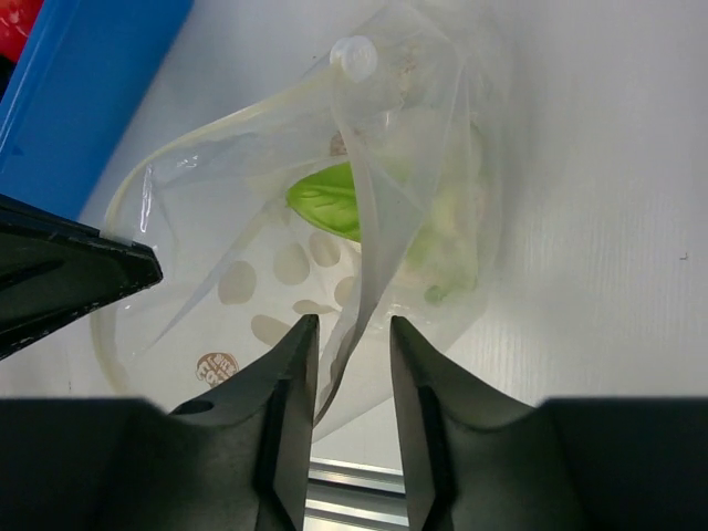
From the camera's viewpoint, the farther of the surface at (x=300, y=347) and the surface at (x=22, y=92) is the surface at (x=22, y=92).
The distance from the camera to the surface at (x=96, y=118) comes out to 35 cm.
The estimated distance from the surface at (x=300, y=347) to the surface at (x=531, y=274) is 25 cm.
